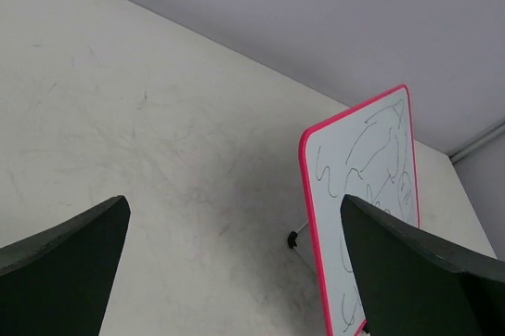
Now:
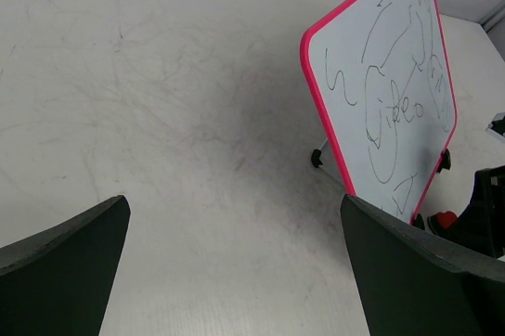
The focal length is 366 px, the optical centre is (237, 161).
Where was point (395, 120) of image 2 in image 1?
hidden
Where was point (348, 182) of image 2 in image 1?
[319, 262]
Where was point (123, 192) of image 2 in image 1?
hidden
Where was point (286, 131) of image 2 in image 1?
[270, 209]
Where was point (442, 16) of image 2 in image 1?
[416, 141]
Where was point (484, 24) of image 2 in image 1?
[451, 156]
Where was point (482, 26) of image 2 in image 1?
[449, 158]
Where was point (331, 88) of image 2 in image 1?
[319, 179]
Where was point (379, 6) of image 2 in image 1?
[366, 122]
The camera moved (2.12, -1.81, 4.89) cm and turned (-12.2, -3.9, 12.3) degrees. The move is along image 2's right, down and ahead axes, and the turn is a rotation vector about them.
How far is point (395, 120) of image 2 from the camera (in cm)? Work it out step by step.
Match in image 1: hidden, so can't triangulate
Depth by eye: about 41.5 cm
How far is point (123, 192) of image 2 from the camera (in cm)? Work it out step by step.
Match in image 1: hidden, so can't triangulate
Depth by eye: about 37.2 cm
